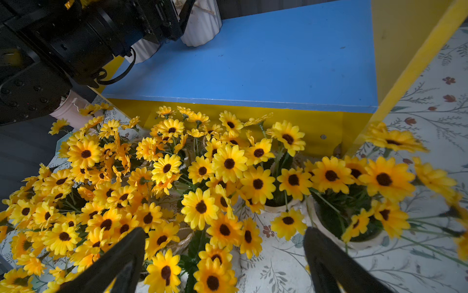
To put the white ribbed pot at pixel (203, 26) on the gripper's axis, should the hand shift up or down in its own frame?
up

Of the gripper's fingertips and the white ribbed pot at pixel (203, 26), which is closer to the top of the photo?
the white ribbed pot at pixel (203, 26)

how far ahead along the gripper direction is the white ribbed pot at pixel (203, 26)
0.305 metres

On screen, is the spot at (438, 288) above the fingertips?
no

